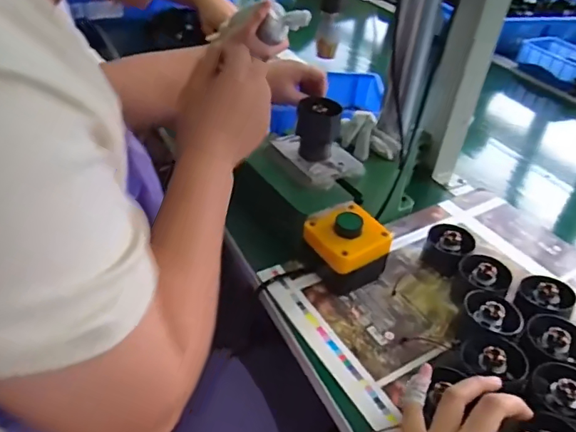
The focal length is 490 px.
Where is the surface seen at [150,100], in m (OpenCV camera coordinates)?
(-0.185, -0.156, 0.656)

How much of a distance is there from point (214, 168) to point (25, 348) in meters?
0.227

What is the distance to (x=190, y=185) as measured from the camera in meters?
0.418

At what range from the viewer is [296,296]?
48.7 cm

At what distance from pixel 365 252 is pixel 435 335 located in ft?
0.332

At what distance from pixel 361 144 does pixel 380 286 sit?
0.608 feet

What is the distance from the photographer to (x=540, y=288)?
1.509 feet

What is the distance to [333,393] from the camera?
41.5 centimetres

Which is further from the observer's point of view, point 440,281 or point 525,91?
point 525,91

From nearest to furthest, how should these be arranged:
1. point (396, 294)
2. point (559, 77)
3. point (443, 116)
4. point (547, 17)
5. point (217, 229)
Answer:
point (217, 229) → point (396, 294) → point (443, 116) → point (559, 77) → point (547, 17)

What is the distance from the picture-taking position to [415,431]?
1.114 ft

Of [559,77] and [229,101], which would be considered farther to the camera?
[559,77]

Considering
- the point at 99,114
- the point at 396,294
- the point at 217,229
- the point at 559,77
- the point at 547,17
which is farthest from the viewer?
the point at 547,17

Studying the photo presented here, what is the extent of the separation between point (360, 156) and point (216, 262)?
0.853 feet

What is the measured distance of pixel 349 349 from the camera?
0.442 meters

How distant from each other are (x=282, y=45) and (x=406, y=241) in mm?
456

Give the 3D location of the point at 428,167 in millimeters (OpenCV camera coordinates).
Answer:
(191, -66, 666)

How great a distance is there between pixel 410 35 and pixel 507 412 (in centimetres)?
40.1

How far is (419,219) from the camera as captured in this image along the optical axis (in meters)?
0.595

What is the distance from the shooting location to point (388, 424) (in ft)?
1.259

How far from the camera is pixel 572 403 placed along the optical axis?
37.6cm

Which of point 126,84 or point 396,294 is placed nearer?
point 396,294

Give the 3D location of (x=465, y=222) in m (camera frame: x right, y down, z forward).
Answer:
(0.216, 0.007, 0.595)
